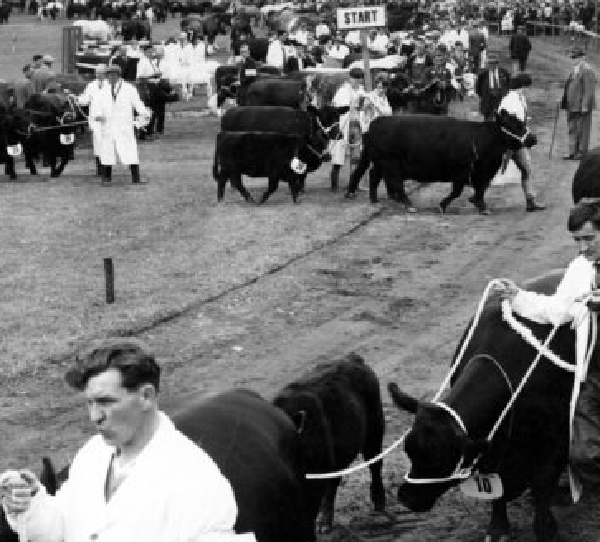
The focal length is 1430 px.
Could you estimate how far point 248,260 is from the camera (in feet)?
53.4

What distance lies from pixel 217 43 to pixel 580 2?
51.6ft

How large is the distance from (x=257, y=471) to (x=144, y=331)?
23.8 ft

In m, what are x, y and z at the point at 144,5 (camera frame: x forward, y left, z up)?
(67.72, 7.36, 12.56)

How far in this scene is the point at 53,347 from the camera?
1247 cm

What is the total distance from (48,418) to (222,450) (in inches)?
188

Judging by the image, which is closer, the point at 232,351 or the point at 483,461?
the point at 483,461

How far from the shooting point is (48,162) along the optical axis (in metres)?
24.7

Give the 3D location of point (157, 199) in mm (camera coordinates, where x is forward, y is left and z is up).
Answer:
(21012, 2094, 1059)

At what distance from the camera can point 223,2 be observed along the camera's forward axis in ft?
228

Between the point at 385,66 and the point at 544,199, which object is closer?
the point at 544,199

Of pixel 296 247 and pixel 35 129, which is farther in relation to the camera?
pixel 35 129

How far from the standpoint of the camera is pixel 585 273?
769 centimetres

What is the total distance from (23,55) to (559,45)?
19.9 meters

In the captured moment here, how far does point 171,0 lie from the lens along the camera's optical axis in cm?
7395

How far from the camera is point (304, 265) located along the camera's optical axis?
16.1 m

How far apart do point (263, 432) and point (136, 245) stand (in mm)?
11144

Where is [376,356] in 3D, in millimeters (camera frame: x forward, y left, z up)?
(12179, -648, -726)

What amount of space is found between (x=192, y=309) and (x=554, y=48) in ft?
133

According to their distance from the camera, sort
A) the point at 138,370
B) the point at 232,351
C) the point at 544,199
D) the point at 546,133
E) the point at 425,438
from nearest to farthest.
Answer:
1. the point at 138,370
2. the point at 425,438
3. the point at 232,351
4. the point at 544,199
5. the point at 546,133

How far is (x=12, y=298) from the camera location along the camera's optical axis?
14.4 metres

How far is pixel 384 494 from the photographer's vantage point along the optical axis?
8803 mm

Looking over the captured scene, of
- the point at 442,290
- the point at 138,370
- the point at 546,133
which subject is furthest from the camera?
the point at 546,133
